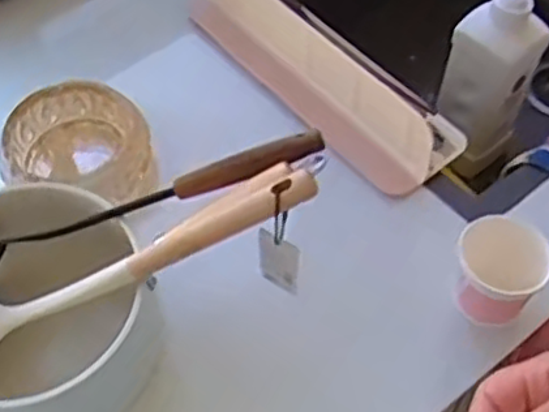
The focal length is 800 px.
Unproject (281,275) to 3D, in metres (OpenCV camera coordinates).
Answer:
(0.005, 0.056, 0.651)

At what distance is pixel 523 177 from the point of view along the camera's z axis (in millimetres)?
788

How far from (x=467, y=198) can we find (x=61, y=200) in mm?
382

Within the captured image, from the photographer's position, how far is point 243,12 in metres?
0.88

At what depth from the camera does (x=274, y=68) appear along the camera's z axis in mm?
896

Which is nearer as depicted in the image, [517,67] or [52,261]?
[52,261]

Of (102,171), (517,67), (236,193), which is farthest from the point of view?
(517,67)

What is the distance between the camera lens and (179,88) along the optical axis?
0.92 metres

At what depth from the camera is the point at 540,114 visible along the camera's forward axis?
1.08m

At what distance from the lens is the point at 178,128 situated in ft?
3.03

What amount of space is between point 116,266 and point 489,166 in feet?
1.85

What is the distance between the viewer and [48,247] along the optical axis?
0.65 metres

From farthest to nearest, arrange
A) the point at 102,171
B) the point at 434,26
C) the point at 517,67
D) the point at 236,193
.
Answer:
the point at 434,26 → the point at 517,67 → the point at 102,171 → the point at 236,193

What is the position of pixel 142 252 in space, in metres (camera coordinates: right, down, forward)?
(-0.098, 0.034, 0.592)

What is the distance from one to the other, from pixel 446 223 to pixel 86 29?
0.59 m

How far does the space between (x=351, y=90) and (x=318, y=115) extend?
3.57 inches

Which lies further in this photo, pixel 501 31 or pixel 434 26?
pixel 434 26

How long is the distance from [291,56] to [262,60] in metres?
0.06

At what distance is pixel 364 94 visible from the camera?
0.78 metres

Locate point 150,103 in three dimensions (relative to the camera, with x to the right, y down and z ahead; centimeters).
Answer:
(-14.9, -12.3, 94.2)

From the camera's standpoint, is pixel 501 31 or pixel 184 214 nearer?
pixel 184 214

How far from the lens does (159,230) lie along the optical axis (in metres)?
0.63

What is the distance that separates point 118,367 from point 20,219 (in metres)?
0.15
